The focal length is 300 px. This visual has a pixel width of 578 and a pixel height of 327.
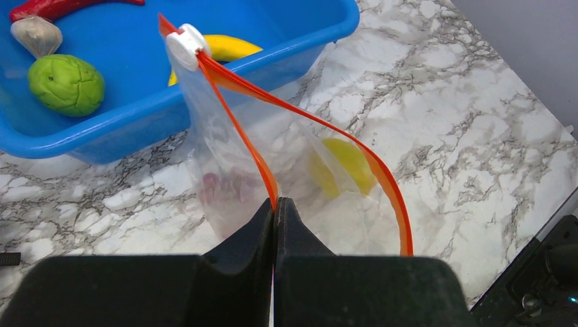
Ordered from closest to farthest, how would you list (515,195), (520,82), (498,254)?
(498,254), (515,195), (520,82)

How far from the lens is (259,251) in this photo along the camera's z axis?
0.082 meters

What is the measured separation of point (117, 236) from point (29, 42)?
0.252m

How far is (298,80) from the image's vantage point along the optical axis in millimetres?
461

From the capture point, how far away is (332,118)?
1.481 feet

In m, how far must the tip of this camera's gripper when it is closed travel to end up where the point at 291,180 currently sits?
0.252

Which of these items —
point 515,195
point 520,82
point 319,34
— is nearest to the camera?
point 319,34

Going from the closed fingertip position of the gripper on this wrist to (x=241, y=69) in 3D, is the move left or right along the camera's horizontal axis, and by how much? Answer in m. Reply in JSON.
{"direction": "left", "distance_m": 0.043}

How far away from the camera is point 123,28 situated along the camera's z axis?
418mm

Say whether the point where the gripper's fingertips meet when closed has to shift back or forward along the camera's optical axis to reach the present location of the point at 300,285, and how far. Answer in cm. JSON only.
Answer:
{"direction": "back", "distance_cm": 11.8}

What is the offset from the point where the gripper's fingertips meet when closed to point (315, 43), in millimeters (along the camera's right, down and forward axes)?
(34, -158, 181)

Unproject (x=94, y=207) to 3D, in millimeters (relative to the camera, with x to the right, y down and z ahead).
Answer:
(-226, 46, 335)

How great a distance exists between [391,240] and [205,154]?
0.907ft

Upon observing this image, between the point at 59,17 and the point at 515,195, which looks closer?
the point at 59,17

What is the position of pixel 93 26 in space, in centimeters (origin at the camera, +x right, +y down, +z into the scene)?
(-27.8, -19.7, 40.9)

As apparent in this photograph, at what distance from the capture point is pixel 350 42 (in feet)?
1.684

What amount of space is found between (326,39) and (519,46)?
0.508 m

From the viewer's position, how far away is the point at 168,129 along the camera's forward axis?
362 mm

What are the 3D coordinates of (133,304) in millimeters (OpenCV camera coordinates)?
(-16, 14, 30)

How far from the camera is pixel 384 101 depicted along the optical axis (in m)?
0.486

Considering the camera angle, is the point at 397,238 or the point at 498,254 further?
the point at 498,254

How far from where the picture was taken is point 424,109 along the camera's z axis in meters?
0.500

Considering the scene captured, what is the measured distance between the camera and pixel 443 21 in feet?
1.944

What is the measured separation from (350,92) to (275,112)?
0.133 m

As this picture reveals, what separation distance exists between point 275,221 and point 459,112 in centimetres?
51.7

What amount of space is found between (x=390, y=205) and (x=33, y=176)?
44.7cm

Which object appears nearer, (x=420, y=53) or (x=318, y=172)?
(x=318, y=172)
